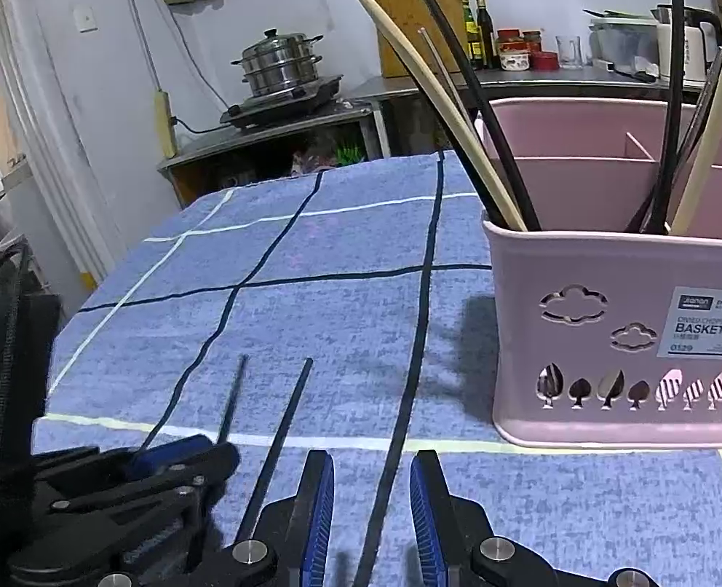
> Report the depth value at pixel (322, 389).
25.8cm.
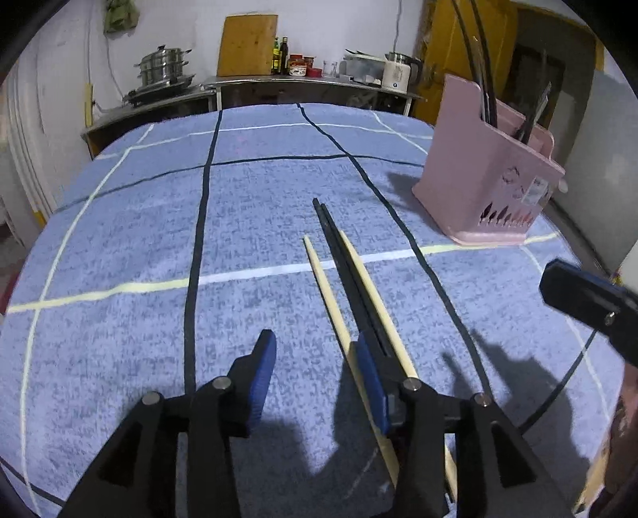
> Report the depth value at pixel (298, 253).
16.6cm.
